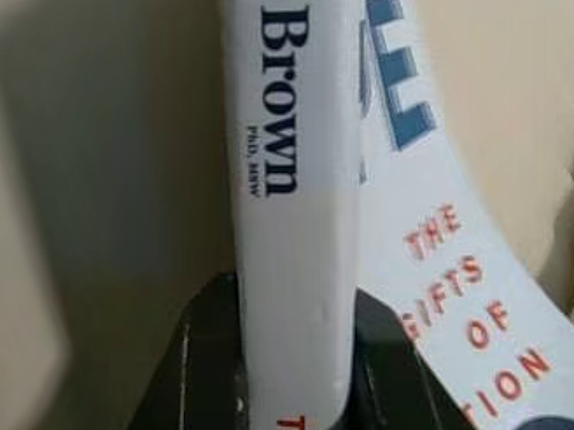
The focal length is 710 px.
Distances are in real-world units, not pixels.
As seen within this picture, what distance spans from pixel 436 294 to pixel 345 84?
3.13 inches

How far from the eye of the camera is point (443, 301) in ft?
0.46

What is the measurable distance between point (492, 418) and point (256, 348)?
3.06 inches

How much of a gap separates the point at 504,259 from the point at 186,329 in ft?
0.30

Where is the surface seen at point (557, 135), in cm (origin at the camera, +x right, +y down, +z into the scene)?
(10.9, -3.3, 29.9)

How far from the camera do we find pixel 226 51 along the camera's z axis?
0.07 meters

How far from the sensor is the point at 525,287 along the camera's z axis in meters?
0.15

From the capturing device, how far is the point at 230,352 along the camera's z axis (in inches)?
2.99

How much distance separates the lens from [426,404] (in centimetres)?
7.6

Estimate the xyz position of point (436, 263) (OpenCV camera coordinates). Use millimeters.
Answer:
(29, 9, 142)

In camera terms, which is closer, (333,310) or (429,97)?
(333,310)

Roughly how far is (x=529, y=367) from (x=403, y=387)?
78 millimetres

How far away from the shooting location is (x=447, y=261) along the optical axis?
143mm

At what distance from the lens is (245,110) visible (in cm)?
6.8

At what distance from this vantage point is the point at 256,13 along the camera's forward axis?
0.07 m

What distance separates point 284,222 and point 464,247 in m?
0.09

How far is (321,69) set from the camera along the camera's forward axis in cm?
6.7

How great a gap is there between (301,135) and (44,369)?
0.05 metres

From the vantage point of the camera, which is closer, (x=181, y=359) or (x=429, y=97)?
(x=181, y=359)

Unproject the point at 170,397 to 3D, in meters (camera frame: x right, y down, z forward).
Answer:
(-0.012, 0.019, 0.072)
